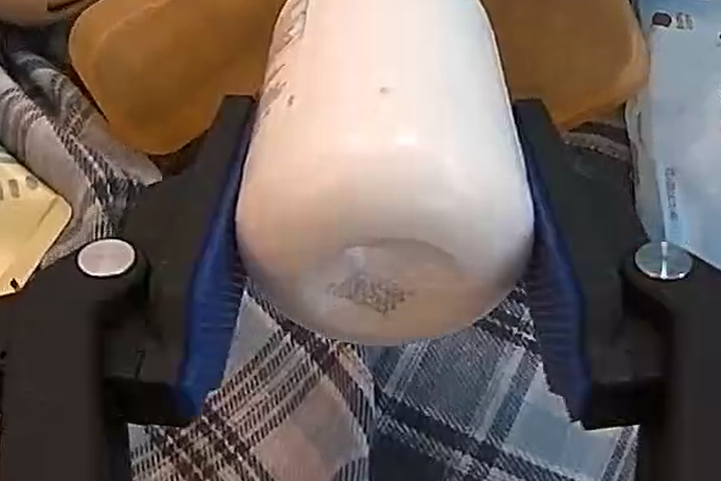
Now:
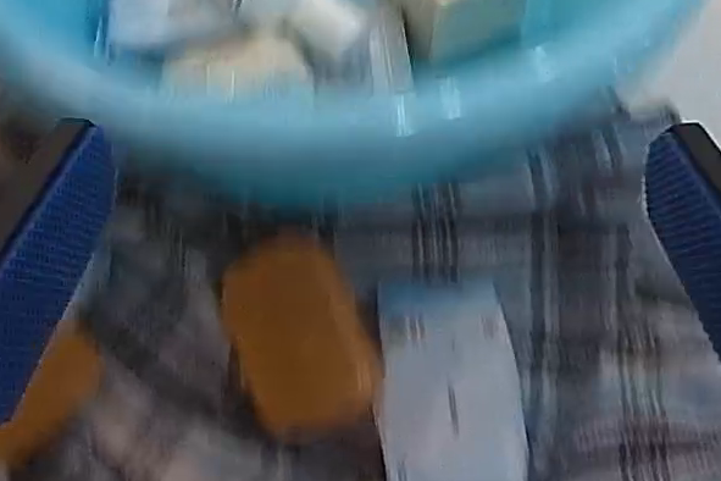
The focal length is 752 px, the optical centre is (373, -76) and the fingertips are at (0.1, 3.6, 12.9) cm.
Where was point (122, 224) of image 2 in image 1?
out of view
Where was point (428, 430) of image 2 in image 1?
[699, 122]
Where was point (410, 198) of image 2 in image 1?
out of view
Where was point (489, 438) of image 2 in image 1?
out of view
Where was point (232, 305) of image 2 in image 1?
out of view
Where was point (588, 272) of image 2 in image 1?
out of view
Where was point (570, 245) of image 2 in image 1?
out of view
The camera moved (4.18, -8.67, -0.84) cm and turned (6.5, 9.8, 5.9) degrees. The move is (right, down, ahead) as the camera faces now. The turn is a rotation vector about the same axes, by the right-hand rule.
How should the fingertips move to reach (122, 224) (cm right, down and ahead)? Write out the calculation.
Match in image 1: out of view, so can't triangulate
Depth by eye ≈ 23.5 cm
Right of the camera ≈ -8.7 cm
Down from the camera ≈ 10.3 cm
From the fingertips = (right, down, depth) - fingertips = (-8.7, 10.3, 23.5) - (0.1, 3.6, 12.9) = (-8.8, 6.7, 10.6) cm
Between the fingers? no
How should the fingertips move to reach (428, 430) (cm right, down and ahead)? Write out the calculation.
Match in image 1: (699, 122)
Lens distortion: too large to triangulate
Depth by eye ≈ 18.6 cm
Right of the camera ≈ 1.6 cm
Down from the camera ≈ 15.0 cm
From the fingertips = (right, down, depth) - fingertips = (1.6, 15.0, 18.6) - (0.1, 3.6, 12.9) = (1.5, 11.4, 5.7) cm
Between the fingers? no
